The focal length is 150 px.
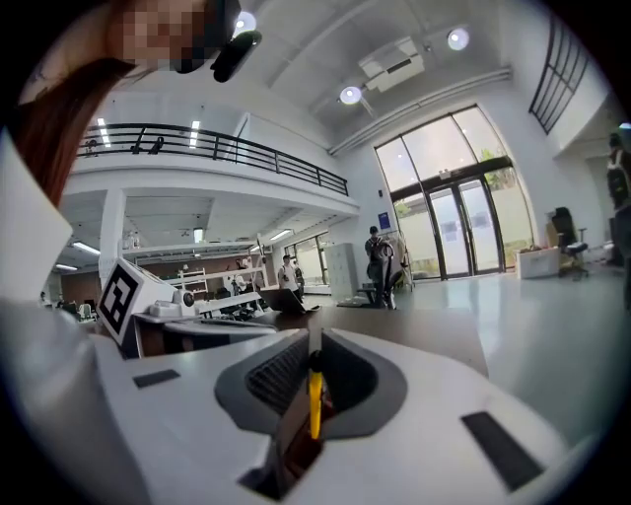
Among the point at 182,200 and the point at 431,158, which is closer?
the point at 182,200

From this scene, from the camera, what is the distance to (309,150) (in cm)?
376.2

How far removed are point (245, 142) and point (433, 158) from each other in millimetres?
4552

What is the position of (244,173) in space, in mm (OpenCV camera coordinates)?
(-1121, -1245, 2016)

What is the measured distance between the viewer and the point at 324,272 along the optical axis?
18.720ft

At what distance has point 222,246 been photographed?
75.93 inches

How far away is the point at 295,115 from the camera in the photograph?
3437mm

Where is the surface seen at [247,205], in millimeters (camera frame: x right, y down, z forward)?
(-1477, -1033, 2974)

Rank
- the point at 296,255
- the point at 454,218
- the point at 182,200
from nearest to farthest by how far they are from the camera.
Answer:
1. the point at 182,200
2. the point at 454,218
3. the point at 296,255

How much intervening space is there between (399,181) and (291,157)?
3043 millimetres

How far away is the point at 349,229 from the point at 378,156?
2.52 m

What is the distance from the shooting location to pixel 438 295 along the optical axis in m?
2.44

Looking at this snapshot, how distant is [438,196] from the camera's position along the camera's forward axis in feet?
10.23

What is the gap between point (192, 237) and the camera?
3.08 metres

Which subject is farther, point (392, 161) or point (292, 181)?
point (392, 161)

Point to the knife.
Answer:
(314, 404)

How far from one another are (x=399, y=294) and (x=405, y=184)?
2.98 meters

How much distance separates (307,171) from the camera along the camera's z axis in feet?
11.13
